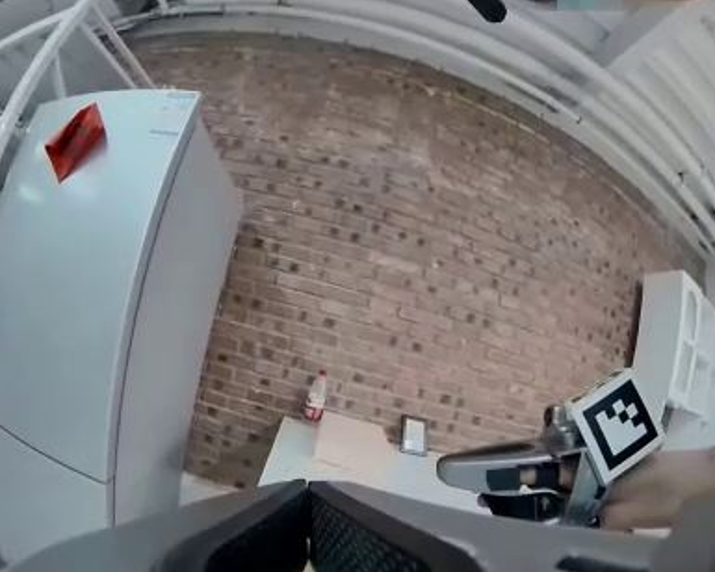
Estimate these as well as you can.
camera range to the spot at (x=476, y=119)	135.7cm
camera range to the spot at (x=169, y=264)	56.5cm
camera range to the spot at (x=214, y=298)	90.5cm
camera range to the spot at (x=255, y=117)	116.6cm
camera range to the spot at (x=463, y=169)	129.0cm
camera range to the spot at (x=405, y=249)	118.3cm
